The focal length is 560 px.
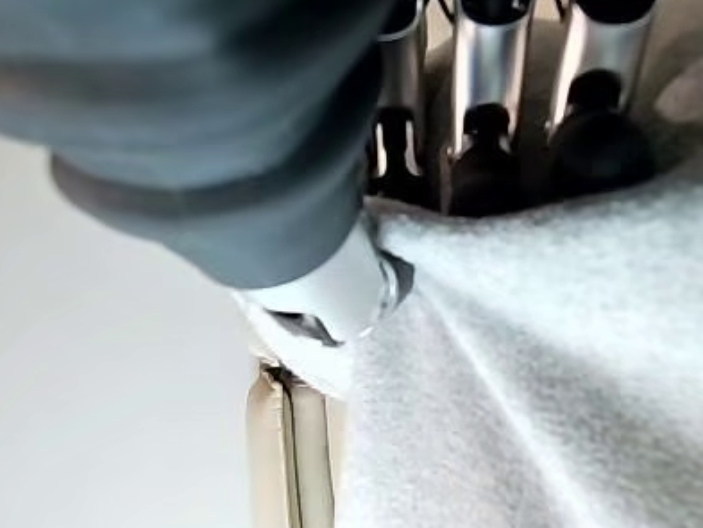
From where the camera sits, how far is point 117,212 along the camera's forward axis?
0.070 metres

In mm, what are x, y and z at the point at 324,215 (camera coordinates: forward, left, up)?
(79, 4, 7)

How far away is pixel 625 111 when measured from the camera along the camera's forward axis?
0.111 metres

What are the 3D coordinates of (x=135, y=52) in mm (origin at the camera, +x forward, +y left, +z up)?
(53, 20, 20)

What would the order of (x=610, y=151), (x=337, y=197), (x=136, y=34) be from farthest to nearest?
1. (x=610, y=151)
2. (x=337, y=197)
3. (x=136, y=34)

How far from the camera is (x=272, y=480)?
812mm

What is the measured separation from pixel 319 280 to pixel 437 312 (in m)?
0.031

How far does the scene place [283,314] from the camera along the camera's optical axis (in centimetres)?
10.2

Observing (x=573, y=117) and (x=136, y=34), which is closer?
(x=136, y=34)

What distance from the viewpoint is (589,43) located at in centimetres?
10.1

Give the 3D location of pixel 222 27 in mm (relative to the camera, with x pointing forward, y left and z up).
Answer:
(53, 12, 22)

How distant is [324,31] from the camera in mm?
61

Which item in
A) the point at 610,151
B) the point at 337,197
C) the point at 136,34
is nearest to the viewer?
the point at 136,34

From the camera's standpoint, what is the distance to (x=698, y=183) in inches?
3.76

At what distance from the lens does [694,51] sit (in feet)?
0.360

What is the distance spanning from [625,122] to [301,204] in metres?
0.071

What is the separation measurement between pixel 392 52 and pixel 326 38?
5.4cm

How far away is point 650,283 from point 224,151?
76 millimetres

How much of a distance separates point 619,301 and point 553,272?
0.48 inches

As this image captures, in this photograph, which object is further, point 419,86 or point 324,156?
point 419,86

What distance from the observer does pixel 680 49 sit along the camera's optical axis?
112mm

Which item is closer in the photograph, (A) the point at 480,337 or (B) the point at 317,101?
(B) the point at 317,101
